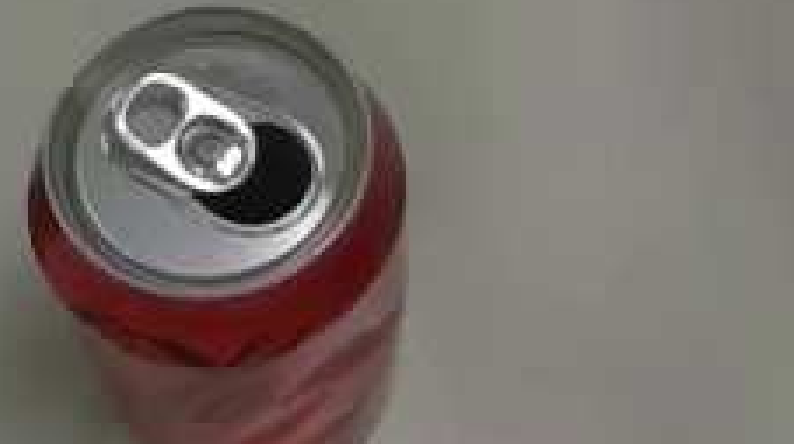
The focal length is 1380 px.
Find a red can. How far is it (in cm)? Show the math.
Position in the image: (236, 239)
Edges: (36, 253), (403, 253)
Span in pixels = 403 - 36 = 367 px
Physical span ≈ 6.3 cm
Distance from the camera = focal length * physical span / span in pixels = 1380 * 6.3 / 367 = 23.7 cm
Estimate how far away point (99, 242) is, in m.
0.224
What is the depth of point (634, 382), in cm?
34.7
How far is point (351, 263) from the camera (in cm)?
23.3
